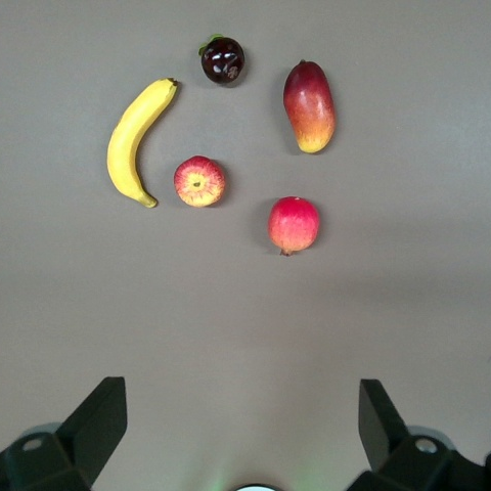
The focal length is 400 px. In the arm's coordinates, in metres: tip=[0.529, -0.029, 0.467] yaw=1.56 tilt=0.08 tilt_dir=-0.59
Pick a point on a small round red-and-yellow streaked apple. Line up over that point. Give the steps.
Small round red-and-yellow streaked apple: at (198, 179)
Where the gripper would land: (273, 243)
Gap right in the picture ≈ -0.100 m
Gap up in the picture ≈ 0.102 m
Picture right, in the arm's axes = (cos(yaw), sin(yaw)) = (cos(1.56), sin(1.56)) = (0.011, 1.000)
Picture up, in the arm's axes = (-sin(yaw), cos(yaw)) = (-1.000, 0.011)
Move = gap right × picture right + gap up × picture up = -0.100 × (0.011, 1.000) + 0.102 × (-1.000, 0.011) = (-0.103, -0.099) m
New position = tip + move = (0.529, -0.029) + (-0.103, -0.099) = (0.426, -0.128) m
Length of the move = √((-0.103)² + (-0.099)²) = 0.143 m
Lined up before moving (within 0.02 m)? 0.143 ≥ 0.02, so no
